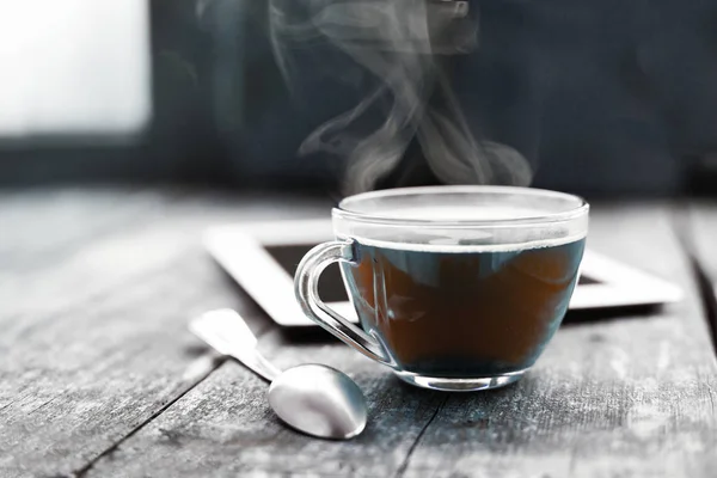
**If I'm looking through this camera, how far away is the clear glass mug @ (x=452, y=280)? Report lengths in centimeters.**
48.9 cm

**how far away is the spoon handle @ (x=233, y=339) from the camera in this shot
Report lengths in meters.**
0.565 m

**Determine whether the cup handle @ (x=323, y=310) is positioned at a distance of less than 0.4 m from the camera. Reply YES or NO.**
NO

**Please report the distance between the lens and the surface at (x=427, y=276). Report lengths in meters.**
0.491 m

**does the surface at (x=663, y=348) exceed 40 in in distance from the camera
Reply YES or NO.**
NO

